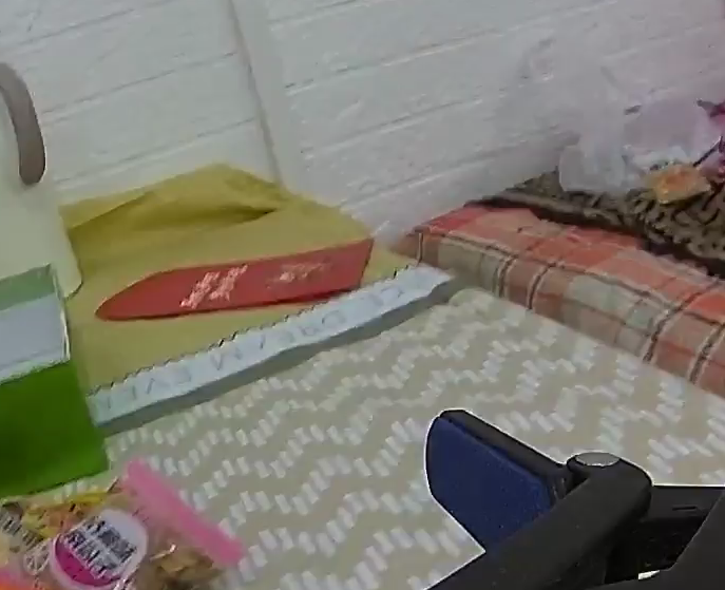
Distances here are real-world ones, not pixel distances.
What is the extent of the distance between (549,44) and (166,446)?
2.560 ft

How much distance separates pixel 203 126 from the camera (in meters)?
0.828

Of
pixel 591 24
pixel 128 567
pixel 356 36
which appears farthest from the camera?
pixel 591 24

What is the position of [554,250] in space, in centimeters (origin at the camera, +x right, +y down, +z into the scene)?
(20.2, -4.3, 80.7)

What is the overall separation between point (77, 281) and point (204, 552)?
0.452 metres

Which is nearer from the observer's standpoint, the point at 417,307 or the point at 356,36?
the point at 417,307

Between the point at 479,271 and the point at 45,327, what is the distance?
46.5cm

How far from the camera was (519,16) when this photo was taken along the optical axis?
3.173 ft

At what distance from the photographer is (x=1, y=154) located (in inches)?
25.05

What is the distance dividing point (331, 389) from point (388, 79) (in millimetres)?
524

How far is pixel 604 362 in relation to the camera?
1.510 ft

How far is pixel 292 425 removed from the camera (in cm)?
45.8

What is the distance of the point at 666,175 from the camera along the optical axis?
0.877 m

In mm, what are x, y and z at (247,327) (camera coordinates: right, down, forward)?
(-88, 25, 600)

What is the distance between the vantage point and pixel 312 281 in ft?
2.170

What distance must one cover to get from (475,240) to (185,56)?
1.239ft

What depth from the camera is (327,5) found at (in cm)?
85.0

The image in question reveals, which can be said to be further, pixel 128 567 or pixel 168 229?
pixel 168 229

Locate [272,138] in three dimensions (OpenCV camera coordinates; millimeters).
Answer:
(-98, -173, 862)

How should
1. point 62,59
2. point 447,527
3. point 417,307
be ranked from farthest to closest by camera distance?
point 62,59
point 417,307
point 447,527

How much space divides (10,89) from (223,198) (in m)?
0.283

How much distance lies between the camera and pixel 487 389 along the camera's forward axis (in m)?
0.458

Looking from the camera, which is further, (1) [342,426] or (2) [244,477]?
(1) [342,426]
